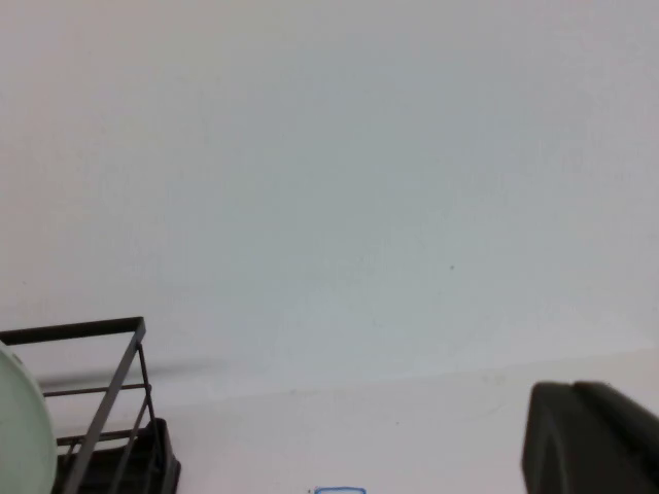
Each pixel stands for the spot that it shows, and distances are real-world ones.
measured distance the spot at (x=280, y=277) to the spot at (x=608, y=97):
28.8cm
the spot at (x=608, y=97) z distance from camera:
47.1cm
the spot at (x=487, y=102) depth from viewpoint:
47.0cm
distance from camera to the spot at (x=125, y=79):
44.1cm
the spot at (x=195, y=124) observed depth:
45.7cm
distance camera to the spot at (x=21, y=55):
43.3cm
the spot at (x=49, y=318) to the spot at (x=21, y=55) dist:
20.6cm
the spot at (x=49, y=318) camera distance:
51.0cm
